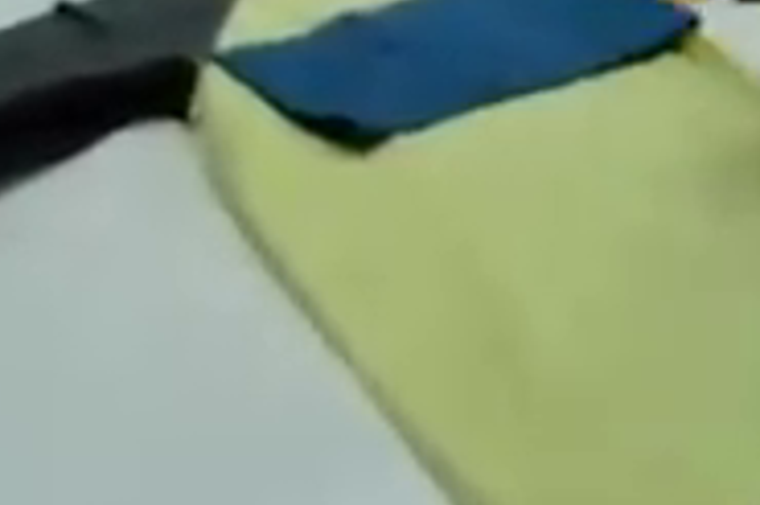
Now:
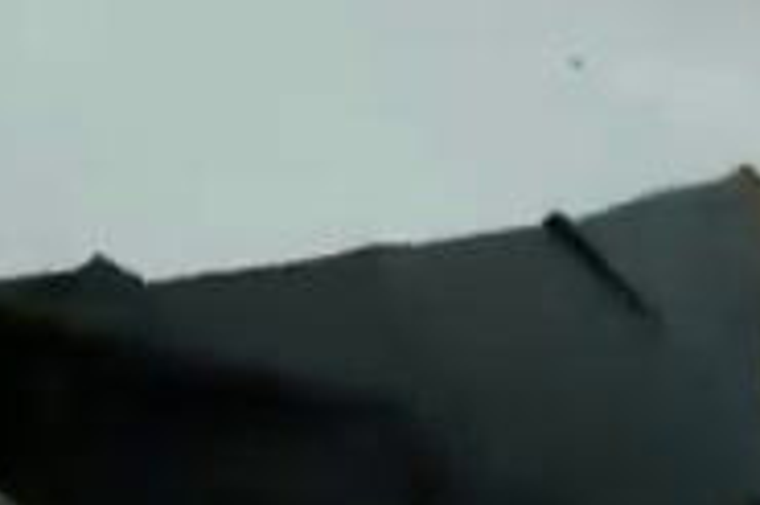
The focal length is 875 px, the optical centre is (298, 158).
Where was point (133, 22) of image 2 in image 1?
out of view
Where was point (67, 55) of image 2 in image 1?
out of view
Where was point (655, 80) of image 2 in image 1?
out of view
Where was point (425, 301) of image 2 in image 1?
out of view
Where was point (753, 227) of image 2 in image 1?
out of view
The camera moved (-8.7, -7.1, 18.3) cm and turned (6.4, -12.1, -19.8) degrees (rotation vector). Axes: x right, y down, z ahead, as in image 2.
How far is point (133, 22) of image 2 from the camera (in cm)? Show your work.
Same point in image 1: out of view, so can't triangulate
Depth by eye ≈ 31.4 cm
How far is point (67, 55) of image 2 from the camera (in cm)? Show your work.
Same point in image 1: out of view, so can't triangulate
Depth by eye ≈ 27.9 cm
